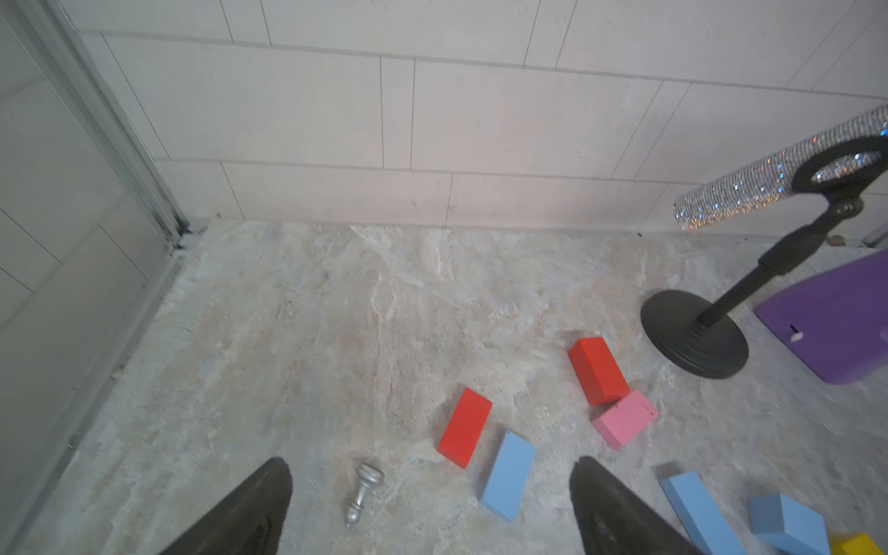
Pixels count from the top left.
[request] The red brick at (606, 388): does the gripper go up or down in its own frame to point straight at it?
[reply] down
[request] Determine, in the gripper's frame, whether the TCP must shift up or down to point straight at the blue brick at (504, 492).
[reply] down
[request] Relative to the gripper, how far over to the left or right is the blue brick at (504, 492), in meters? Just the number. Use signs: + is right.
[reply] +0.058
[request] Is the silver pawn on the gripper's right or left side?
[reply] left
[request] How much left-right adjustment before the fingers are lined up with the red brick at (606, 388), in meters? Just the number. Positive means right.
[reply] +0.165
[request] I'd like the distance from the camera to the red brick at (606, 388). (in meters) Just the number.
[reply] 0.293
